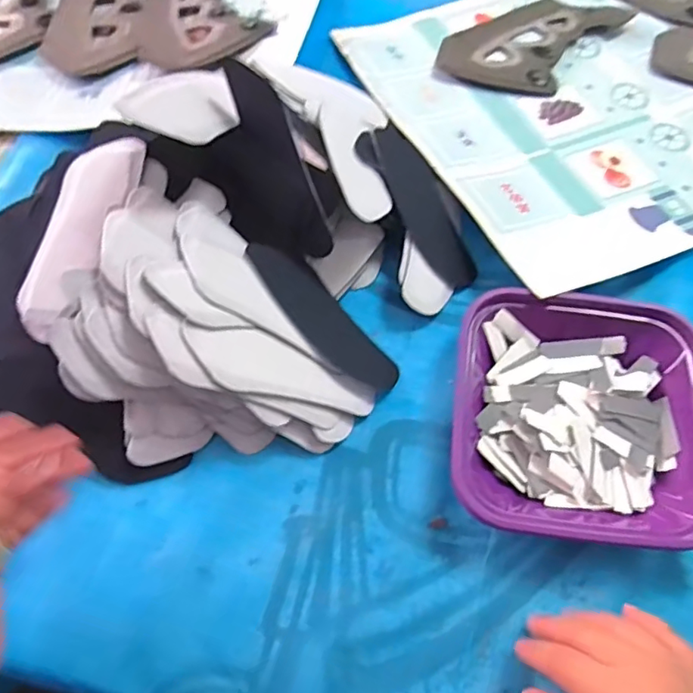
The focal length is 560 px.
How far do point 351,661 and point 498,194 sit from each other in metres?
0.39

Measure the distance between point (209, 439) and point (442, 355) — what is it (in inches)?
7.43

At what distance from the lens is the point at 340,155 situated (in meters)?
0.45

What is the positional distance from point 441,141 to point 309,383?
27.6cm

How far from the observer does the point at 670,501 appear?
36.3cm

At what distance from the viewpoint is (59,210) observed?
1.402 ft

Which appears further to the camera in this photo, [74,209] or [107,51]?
[107,51]

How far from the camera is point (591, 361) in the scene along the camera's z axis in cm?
42.1

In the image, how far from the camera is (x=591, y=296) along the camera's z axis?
1.384ft

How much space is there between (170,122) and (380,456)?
26.6 cm

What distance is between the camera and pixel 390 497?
390 millimetres

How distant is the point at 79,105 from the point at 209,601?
1.569 feet

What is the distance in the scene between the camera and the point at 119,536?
1.275 feet

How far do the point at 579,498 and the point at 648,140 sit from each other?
37.5cm

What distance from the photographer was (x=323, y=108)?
1.593 ft

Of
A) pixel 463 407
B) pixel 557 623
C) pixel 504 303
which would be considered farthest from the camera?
pixel 504 303

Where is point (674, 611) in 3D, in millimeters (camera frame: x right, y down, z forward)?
(218, 177, 346)

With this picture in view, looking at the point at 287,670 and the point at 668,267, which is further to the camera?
the point at 668,267

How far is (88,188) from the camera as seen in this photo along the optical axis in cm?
42.7

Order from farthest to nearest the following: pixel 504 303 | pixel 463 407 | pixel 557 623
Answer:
1. pixel 504 303
2. pixel 463 407
3. pixel 557 623

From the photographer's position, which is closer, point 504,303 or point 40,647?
point 40,647

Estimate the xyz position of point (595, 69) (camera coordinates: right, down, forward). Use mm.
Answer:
(265, -292, 595)

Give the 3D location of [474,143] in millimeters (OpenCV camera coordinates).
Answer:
(122, -189, 534)
